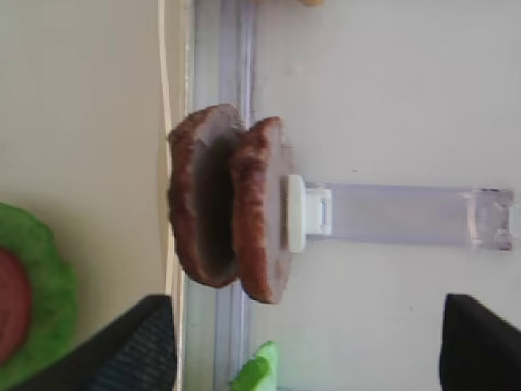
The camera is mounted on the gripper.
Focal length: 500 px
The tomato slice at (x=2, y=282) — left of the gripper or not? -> Yep.
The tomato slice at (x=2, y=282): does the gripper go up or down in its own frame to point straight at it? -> Down.
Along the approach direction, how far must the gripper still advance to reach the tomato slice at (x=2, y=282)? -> 155 millimetres.
